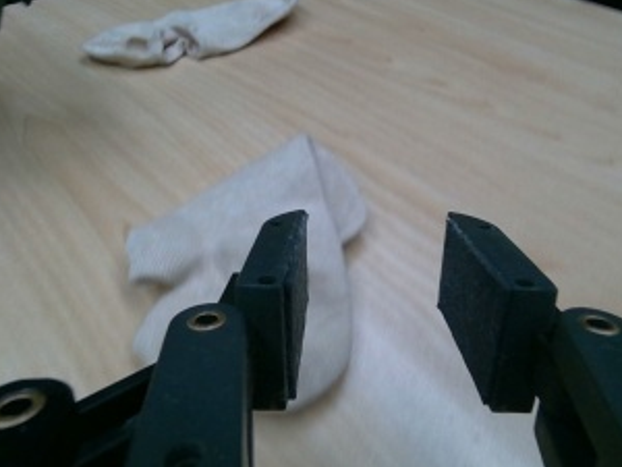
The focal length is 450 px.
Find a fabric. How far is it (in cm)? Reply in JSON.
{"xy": [204, 32], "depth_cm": 34.9}
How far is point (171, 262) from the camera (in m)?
0.188
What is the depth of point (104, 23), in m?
0.367
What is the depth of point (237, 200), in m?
0.193
